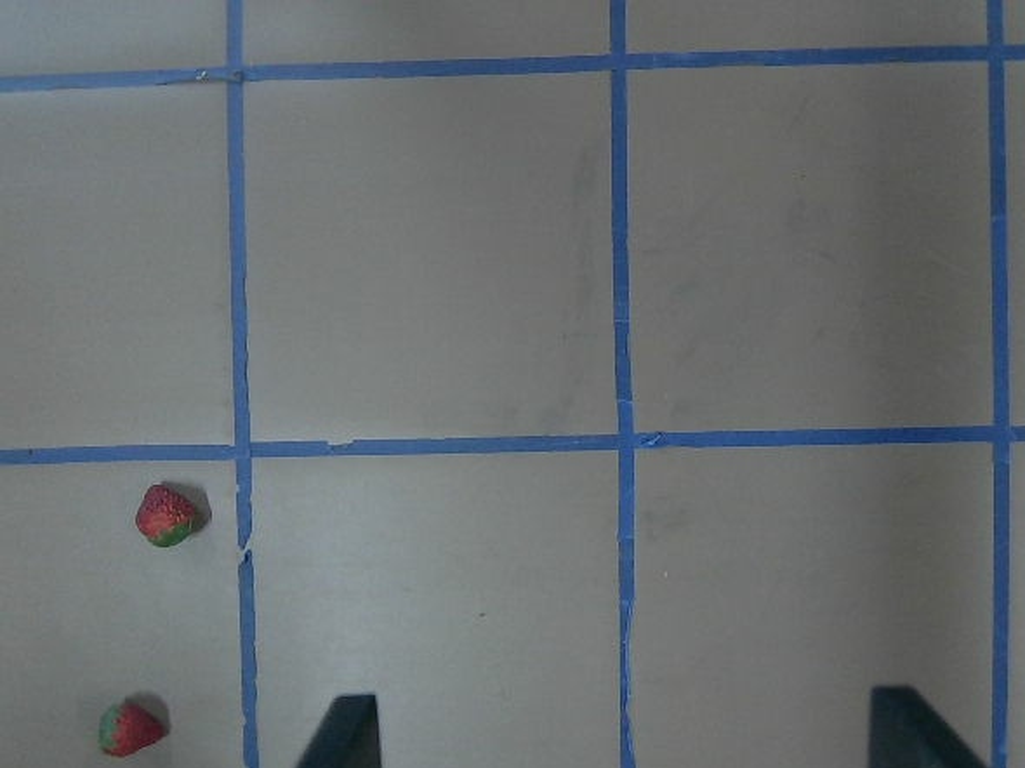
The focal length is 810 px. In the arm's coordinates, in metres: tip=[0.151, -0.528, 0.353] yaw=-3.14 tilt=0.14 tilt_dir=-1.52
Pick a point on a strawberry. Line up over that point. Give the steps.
Strawberry: pixel (167, 516)
Spot straight below the gripper: (588, 529)
Offset right in the image ≈ -0.254 m
Offset up in the image ≈ 0.014 m
Image right, in the arm's axes = (cos(yaw), sin(yaw)) = (cos(-3.14), sin(-3.14)) = (-1.000, -0.002)
Image up, in the arm's axes = (-sin(yaw), cos(yaw)) = (0.002, -1.000)
Move = offset right * image right + offset up * image up = -0.254 * (-1.000, -0.002) + 0.014 * (0.002, -1.000) = (0.254, -0.013) m
Target = tip + move = (0.151, -0.528) + (0.254, -0.013) = (0.405, -0.541) m
Length of the move = sqrt(0.254^2 + (-0.013)^2) = 0.254 m
Lined up before the move (within 0.02 m)? 0.254 >= 0.02, so no
